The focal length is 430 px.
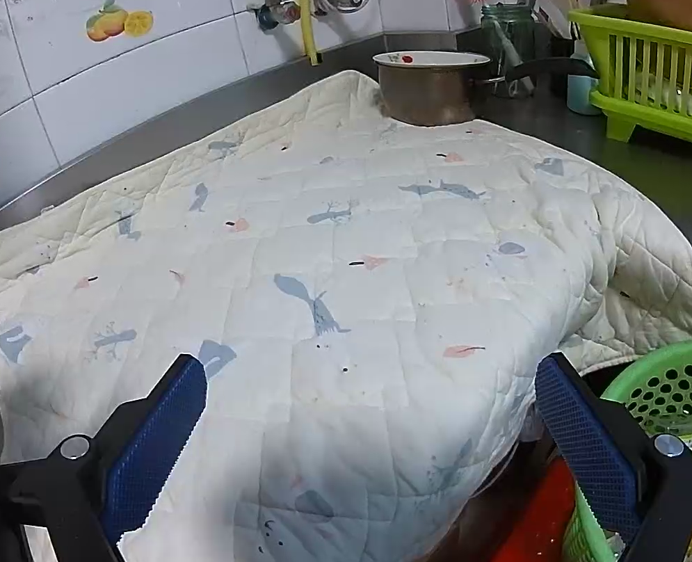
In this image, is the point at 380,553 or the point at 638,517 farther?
the point at 380,553

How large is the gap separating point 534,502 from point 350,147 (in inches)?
21.40

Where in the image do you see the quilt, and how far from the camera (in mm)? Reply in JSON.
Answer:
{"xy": [314, 254], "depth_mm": 402}

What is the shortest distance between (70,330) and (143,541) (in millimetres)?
256

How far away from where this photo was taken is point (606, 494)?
2.66 inches

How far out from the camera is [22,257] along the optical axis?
434 millimetres

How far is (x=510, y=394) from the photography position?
27.7 centimetres

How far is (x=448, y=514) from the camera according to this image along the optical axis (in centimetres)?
26.7

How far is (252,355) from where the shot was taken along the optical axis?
1.045 ft

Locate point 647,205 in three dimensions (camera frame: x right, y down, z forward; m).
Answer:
(0.307, -0.070, 0.353)

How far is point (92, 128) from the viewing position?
19.06 inches

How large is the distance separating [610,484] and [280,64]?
28.23 inches

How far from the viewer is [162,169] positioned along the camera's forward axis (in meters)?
0.553

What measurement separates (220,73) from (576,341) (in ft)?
2.039

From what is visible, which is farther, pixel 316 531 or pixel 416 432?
pixel 416 432

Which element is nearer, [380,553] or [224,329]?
[380,553]

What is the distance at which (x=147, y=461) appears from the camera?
0.265 feet

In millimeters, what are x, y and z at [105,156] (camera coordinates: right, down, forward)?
(-329, -159, 497)
